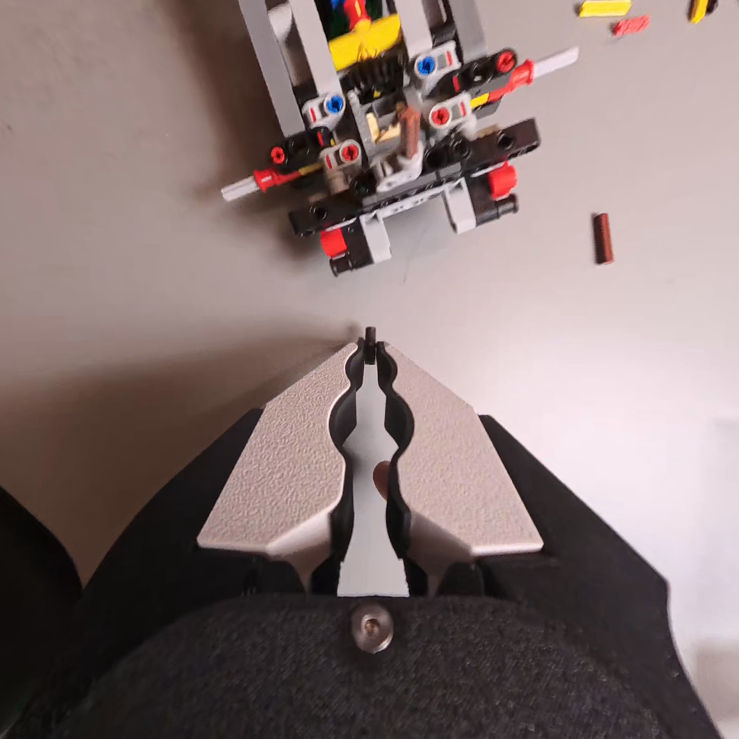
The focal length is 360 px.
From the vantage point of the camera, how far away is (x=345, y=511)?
2.85 inches

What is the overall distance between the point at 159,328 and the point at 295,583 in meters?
0.139

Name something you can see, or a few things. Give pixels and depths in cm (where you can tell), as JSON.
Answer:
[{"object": "brown pin", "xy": [602, 237], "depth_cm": 16.8}, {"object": "small black pin", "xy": [369, 341]}]

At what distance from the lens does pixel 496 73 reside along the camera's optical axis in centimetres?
11.7

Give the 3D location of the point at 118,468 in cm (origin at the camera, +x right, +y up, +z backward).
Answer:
(-10.9, -4.4, -15.6)

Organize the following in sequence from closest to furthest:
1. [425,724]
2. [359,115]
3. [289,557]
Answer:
[425,724] < [289,557] < [359,115]

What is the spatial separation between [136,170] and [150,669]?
18.3 cm

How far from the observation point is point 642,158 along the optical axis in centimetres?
17.3

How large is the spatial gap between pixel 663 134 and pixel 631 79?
30 mm

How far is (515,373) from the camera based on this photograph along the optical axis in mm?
169

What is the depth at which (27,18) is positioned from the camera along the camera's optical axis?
15.5cm

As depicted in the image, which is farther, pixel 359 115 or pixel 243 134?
pixel 243 134

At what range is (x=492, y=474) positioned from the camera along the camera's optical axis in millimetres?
76

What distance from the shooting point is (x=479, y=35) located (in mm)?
116

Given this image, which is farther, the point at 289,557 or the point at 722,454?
the point at 722,454

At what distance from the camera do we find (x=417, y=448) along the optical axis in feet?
0.274

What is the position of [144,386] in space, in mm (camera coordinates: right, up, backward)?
(-98, -8, -157)

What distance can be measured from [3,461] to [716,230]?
345 millimetres
